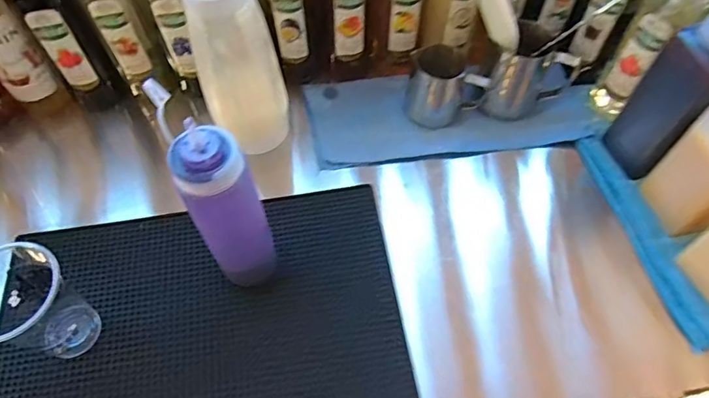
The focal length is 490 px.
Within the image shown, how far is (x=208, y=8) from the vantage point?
485mm

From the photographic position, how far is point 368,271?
0.579 metres

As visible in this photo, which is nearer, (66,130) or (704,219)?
(704,219)

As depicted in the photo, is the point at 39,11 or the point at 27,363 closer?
the point at 27,363

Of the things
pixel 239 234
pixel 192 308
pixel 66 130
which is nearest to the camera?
pixel 239 234

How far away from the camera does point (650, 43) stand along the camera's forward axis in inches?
22.59

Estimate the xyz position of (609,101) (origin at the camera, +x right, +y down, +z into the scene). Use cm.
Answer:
(35.2, -13.5, 67.3)

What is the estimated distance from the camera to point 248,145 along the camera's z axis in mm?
635

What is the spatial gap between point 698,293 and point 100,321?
2.221 feet

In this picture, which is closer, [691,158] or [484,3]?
[691,158]

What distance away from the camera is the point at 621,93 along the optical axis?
638mm

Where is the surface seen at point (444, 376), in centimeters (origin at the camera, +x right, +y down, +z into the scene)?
(23.4, 45.8, 126.1)

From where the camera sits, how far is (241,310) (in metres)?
0.592

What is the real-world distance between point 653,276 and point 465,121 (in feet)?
1.002

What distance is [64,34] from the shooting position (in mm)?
598

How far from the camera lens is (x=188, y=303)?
58.5 cm

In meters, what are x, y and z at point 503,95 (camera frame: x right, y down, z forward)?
(0.204, -0.142, 0.668)

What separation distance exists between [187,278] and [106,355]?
4.67 inches

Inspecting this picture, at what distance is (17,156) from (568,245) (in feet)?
2.976

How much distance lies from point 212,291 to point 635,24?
0.605m

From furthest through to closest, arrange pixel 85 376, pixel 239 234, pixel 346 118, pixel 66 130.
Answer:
1. pixel 66 130
2. pixel 346 118
3. pixel 85 376
4. pixel 239 234

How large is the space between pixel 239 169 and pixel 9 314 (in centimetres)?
34.0

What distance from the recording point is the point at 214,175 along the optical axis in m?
0.389
